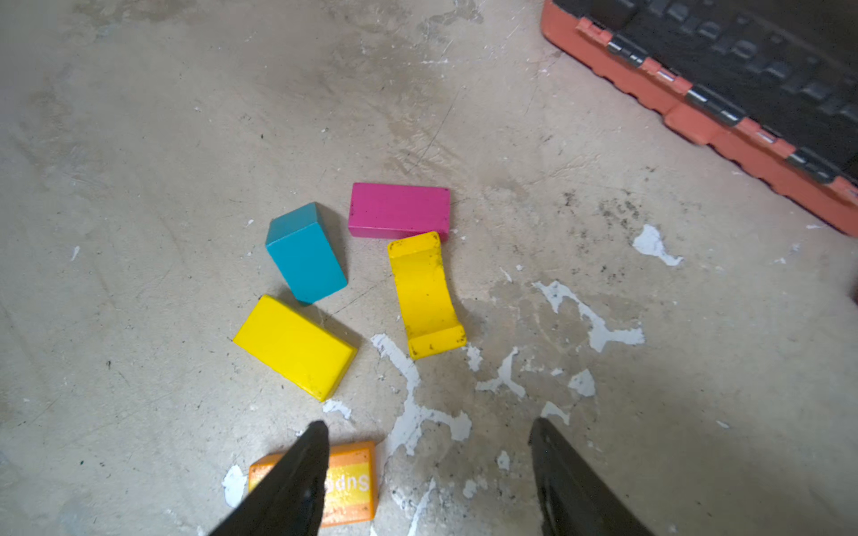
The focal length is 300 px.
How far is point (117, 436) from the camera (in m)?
0.157
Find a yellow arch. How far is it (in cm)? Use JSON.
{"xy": [425, 295], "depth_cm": 17.1}
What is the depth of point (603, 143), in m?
0.216
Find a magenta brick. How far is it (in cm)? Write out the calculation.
Pixel: (398, 209)
Edges: (349, 209), (450, 215)
Span in the image = sqrt((450 - 349)**2 + (215 - 209)**2) = 101 px
Physical span ~ 6.0 cm
Depth = focal length * physical span / span in the image = 300 * 6.0 / 101 = 17.8 cm
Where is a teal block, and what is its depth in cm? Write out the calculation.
Pixel: (304, 253)
Edges: (278, 268), (329, 244)
Span in the image = sqrt((329 - 278)**2 + (268 - 244)**2) = 56 px
Physical span ~ 3.0 cm
Depth = focal length * physical span / span in the image = 300 * 3.0 / 56 = 16.1 cm
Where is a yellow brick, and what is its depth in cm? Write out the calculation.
Pixel: (294, 345)
Edges: (248, 318), (342, 377)
Span in the image = sqrt((342 - 248)**2 + (377 - 318)**2) = 111 px
Physical span ~ 5.9 cm
Depth = focal length * physical span / span in the image = 300 * 5.9 / 111 = 15.9 cm
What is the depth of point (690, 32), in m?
0.176
